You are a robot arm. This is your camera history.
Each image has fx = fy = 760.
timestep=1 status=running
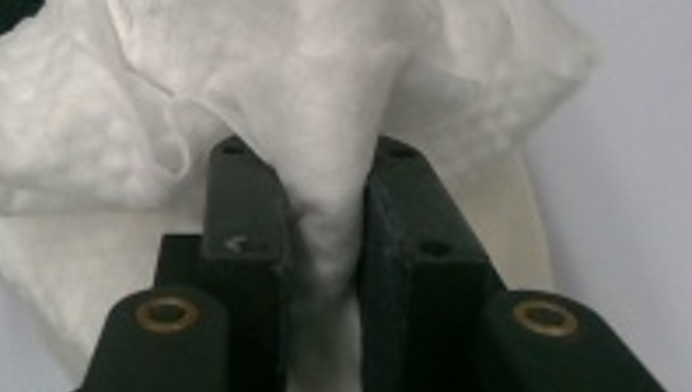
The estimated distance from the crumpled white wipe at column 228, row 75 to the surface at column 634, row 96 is 204 millimetres.
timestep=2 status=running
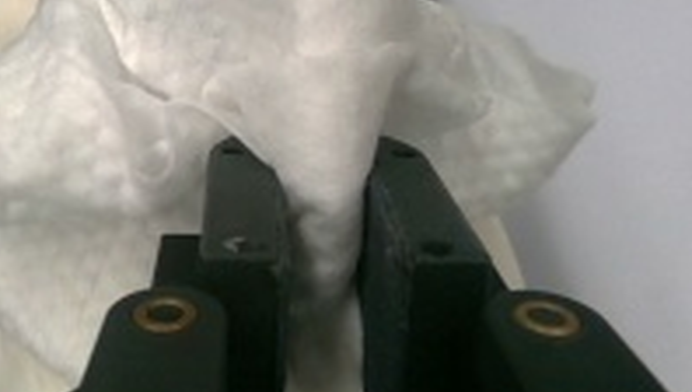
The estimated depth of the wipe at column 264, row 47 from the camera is 91 millimetres.
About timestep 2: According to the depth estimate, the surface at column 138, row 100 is 92 millimetres from the camera.
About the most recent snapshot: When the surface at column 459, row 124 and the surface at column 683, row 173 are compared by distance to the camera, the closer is the surface at column 459, row 124.
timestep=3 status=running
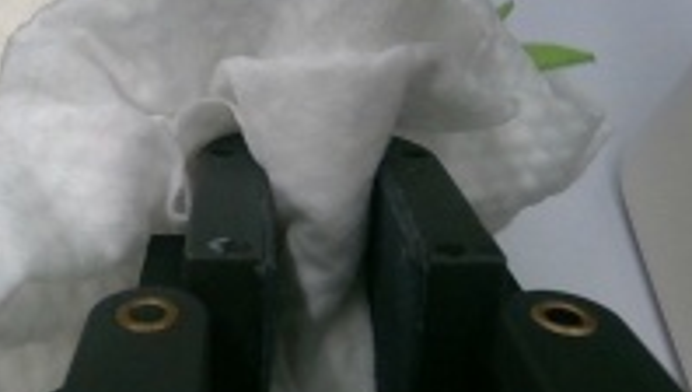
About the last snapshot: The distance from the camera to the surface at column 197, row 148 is 98 millimetres.
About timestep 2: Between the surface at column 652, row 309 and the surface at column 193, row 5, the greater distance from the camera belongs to the surface at column 652, row 309.
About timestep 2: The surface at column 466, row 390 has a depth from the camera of 78 millimetres.
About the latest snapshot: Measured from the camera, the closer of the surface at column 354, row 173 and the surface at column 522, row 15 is the surface at column 354, row 173.
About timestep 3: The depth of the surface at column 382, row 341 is 91 millimetres.
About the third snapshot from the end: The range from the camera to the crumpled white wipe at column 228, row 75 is 93 millimetres.
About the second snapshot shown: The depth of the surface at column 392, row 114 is 104 millimetres.
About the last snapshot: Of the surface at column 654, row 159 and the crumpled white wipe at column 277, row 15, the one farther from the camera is the surface at column 654, row 159.
